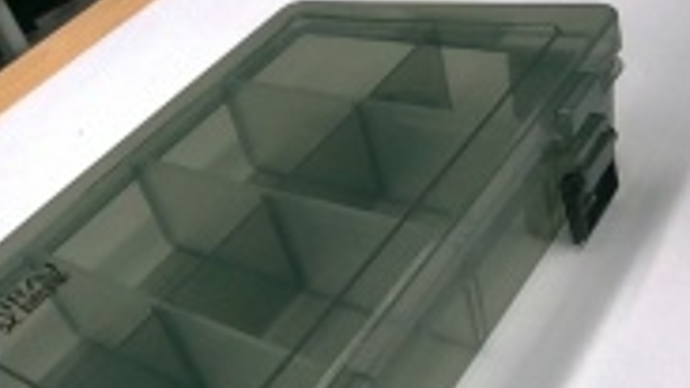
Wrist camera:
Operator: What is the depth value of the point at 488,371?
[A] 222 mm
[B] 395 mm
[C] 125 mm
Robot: A
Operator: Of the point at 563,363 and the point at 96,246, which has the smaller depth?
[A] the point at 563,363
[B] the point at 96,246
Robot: A
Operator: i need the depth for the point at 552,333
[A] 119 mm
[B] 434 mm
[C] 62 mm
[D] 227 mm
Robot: D
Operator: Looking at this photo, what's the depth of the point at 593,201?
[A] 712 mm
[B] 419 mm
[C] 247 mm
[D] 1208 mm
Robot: C
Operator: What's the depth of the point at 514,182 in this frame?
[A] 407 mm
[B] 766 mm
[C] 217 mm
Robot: C
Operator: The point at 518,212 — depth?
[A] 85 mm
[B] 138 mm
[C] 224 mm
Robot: C
